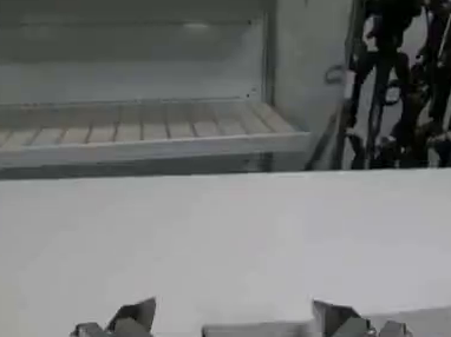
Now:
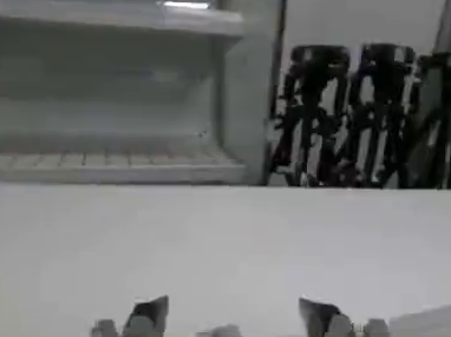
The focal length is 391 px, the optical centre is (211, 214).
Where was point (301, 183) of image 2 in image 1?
[375, 149]
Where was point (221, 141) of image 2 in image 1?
[274, 101]
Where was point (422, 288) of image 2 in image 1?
out of view
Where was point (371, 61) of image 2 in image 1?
out of view
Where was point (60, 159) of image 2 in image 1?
[87, 133]
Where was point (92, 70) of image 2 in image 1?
[119, 22]
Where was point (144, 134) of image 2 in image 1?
[183, 97]
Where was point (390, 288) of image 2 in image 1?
out of view
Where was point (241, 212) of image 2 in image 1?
[340, 217]
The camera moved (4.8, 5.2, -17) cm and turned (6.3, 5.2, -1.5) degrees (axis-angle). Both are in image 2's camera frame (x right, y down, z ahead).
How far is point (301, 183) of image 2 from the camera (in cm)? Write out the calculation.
Match in image 1: (375, 149)
Lens distortion: small
Corrected for the turn = (375, 149) rotated by (-6.3, -5.2, 1.5) degrees = (334, 198)
Parallax in x = 334 - 301 = 33 px
Pixels from centre = 334 - 211 = 123 px
Depth = (focal length * move right - pixels from centre * move ahead) / parallax = (391 * 4.8 - 123 * (-17)) / 33 = (1876.8 - (-2091)) / 33 = 3967.8 / 33 = 120.2 cm
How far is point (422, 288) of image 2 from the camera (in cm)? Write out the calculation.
Match in image 1: out of view, so can't triangulate
Depth: about 39.0 cm
